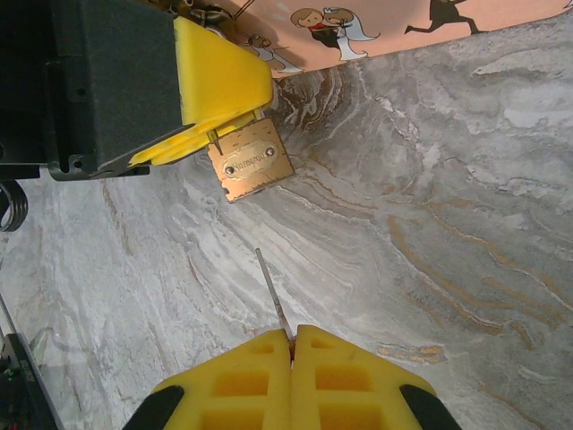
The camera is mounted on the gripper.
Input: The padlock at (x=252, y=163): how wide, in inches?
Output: 1.2 inches.
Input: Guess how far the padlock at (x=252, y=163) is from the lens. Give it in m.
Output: 0.142 meters.
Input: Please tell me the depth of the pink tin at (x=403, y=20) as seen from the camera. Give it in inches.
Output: 5.0 inches.
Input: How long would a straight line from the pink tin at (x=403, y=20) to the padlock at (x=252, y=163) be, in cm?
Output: 7.7 centimeters.
